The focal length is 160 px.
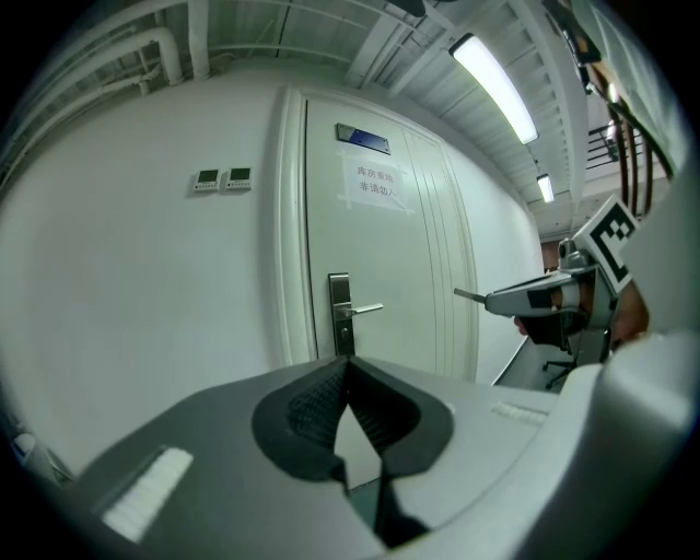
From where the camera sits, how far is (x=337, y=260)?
0.546m

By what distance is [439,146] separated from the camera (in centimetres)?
88.4

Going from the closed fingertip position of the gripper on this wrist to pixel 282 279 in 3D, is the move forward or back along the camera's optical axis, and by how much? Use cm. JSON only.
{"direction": "forward", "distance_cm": 34.8}

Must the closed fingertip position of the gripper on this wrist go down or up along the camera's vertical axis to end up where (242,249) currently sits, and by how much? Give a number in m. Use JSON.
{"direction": "up", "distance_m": 0.144}

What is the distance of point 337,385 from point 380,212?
2.132ft

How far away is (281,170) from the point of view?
46.7 cm

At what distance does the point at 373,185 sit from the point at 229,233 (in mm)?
565

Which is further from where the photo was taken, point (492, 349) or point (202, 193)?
point (492, 349)

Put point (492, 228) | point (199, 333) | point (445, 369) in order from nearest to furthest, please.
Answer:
point (199, 333) < point (445, 369) < point (492, 228)

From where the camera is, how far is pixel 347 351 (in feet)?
1.729

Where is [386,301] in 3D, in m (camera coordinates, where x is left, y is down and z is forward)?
(-0.148, 0.078, 0.613)

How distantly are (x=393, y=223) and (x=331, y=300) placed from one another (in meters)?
0.404

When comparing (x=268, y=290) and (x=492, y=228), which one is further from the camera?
(x=492, y=228)

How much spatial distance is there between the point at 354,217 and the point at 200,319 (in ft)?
1.968

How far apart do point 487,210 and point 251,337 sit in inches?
70.61

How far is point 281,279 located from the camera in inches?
17.90

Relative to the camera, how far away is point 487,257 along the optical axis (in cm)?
100.6

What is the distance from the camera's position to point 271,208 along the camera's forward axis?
0.466m

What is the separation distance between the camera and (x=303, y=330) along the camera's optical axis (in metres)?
0.486

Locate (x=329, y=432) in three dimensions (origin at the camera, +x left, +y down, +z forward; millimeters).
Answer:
(11, 93, 80)

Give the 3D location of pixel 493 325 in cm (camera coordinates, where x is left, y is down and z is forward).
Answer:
(-113.4, 34.8, 101.5)

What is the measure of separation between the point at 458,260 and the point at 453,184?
0.518m

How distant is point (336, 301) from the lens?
52.5 centimetres

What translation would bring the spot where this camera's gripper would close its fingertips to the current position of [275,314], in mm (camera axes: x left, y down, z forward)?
(220, 46, 349)

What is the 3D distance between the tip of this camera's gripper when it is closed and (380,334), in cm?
51.8

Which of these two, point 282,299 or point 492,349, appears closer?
point 282,299

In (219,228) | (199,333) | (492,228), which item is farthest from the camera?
(492,228)
